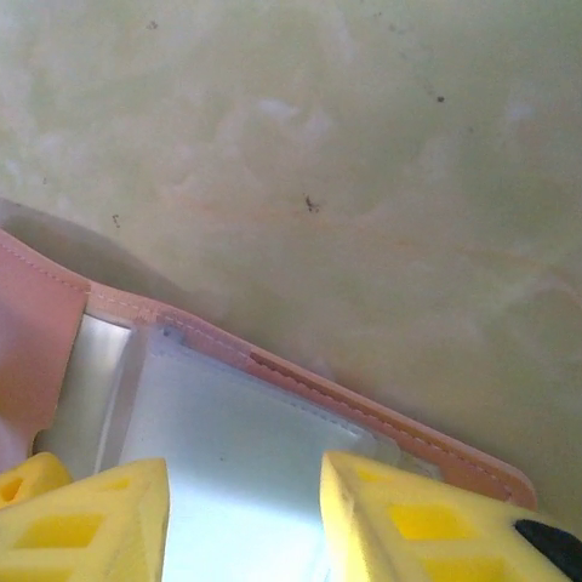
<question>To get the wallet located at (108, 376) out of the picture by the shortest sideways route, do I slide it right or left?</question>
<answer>Left.</answer>
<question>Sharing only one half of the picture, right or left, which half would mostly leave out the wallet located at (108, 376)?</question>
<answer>Right.</answer>
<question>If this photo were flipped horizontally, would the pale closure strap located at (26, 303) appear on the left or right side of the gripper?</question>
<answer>Right.</answer>
